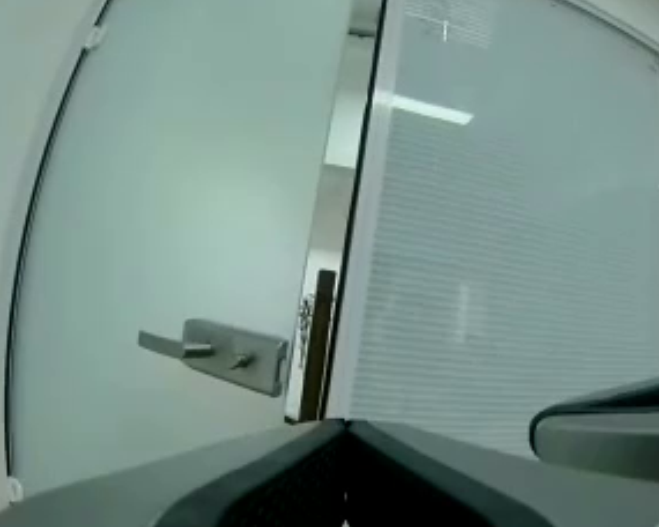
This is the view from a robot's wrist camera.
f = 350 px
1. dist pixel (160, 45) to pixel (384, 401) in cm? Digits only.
103.5
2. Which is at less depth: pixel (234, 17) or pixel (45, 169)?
pixel (234, 17)
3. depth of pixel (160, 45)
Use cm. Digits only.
73.8
